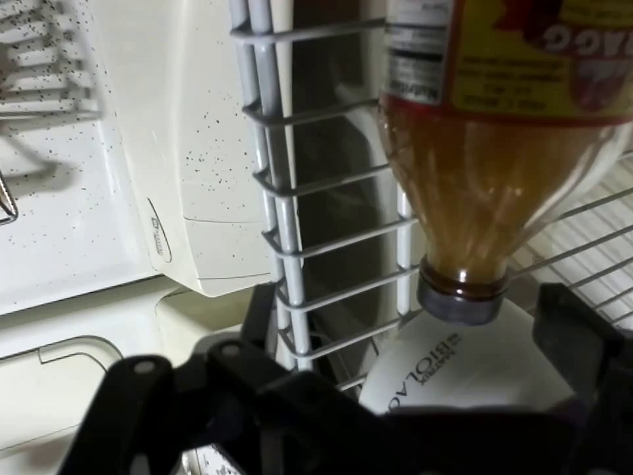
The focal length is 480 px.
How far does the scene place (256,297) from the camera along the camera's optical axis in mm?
143

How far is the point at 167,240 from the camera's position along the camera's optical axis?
17.31 inches

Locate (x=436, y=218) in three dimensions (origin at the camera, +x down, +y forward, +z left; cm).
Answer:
(-0.6, 13.8, -3.4)

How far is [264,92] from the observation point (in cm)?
15.1

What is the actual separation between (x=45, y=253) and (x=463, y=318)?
0.41 metres

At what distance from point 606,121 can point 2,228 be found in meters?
0.46

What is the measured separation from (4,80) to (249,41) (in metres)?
0.33

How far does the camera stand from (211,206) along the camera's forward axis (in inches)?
16.27

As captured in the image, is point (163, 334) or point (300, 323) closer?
point (300, 323)

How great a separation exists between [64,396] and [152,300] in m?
0.13

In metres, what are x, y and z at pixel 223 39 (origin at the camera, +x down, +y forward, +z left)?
(-0.136, 0.333, 0.064)

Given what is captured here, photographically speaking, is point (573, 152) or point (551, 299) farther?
point (551, 299)

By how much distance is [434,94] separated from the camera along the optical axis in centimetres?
11.7

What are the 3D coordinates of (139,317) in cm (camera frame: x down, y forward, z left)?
(8.4, 50.7, 18.5)

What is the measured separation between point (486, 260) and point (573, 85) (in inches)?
2.09

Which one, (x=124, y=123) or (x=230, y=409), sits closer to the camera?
(x=230, y=409)

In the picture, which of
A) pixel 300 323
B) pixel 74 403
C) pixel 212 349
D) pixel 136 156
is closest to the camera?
pixel 212 349

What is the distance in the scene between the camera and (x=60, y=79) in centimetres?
39.0

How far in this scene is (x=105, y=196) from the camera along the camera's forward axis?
0.44 m

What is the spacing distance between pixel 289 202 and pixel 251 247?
28.1 centimetres

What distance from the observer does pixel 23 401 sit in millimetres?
486

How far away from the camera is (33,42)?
1.220 feet

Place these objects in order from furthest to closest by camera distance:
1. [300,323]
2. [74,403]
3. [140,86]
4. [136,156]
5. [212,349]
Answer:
[74,403], [136,156], [140,86], [300,323], [212,349]
